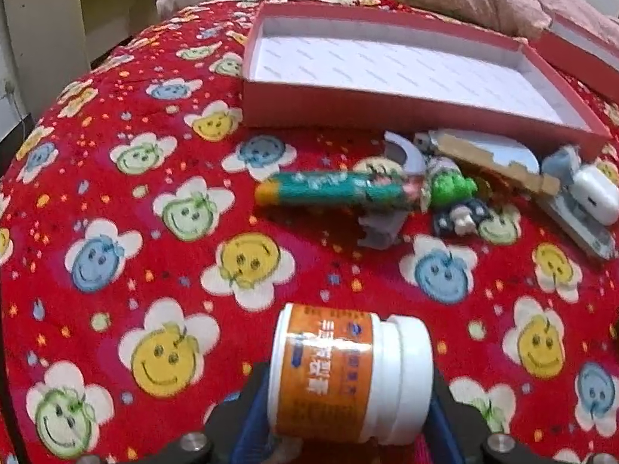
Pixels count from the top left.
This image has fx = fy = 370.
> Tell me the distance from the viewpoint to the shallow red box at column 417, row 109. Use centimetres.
Roughly 19.6 cm.
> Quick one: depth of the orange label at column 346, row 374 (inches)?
That's 3.5 in.
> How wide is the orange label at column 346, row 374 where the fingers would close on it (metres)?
0.022 m or so.
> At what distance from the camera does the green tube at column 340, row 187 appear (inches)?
I'd say 6.2 in.
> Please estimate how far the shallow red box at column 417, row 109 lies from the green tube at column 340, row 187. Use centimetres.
Straight line: 8.4 cm.
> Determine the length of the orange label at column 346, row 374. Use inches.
Around 1.4 in, longest side.
